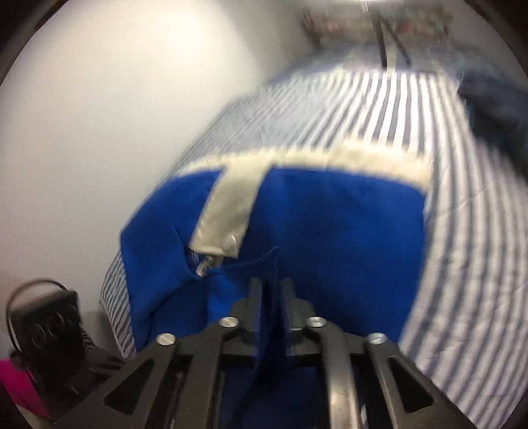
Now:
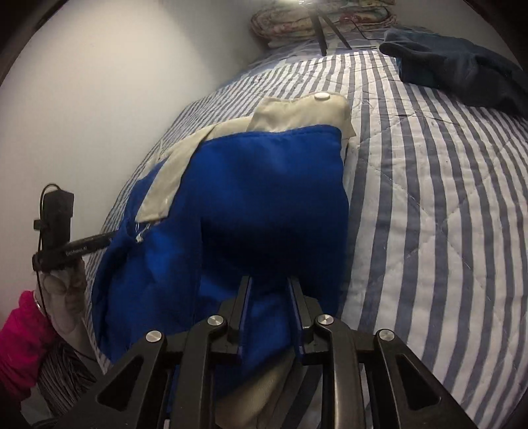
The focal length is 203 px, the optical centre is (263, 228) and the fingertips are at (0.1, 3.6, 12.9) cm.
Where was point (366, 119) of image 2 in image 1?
[439, 186]
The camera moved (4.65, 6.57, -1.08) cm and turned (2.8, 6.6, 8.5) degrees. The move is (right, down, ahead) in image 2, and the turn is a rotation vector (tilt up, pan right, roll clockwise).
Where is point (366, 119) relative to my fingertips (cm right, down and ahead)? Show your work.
In image 1: (439, 186)
Lens distortion: too large to triangulate
Estimated depth ≈ 19.8 cm
Right of the camera ≈ 12.6 cm
Down from the camera ≈ -13.4 cm
Offset = (right, down, depth) − fingertips = (12.6, -13.4, 19.8) − (0.1, 3.6, 12.9) = (12.5, -17.0, 6.9) cm
Is that point where the fingertips would close? no
